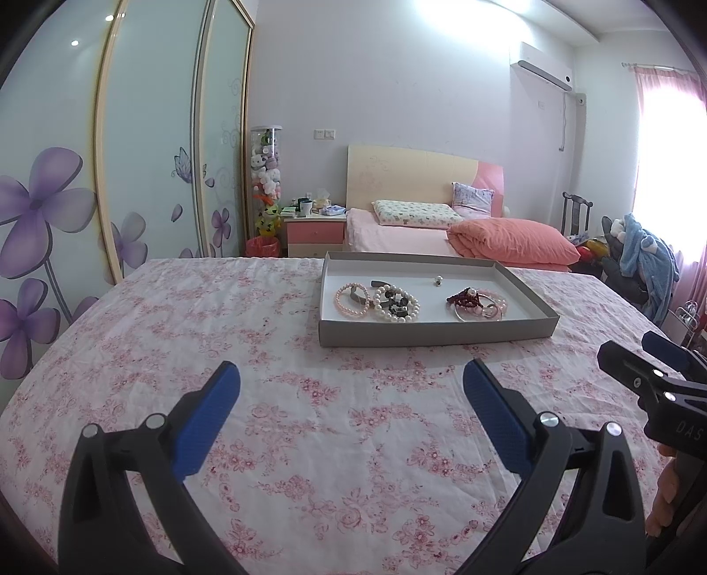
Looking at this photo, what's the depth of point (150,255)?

94.2 cm

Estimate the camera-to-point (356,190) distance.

214.8 cm

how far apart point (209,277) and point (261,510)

38.9 cm

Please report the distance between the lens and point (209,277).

42.5 cm

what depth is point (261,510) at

12.8 cm

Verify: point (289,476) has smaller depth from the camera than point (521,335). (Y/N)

Y

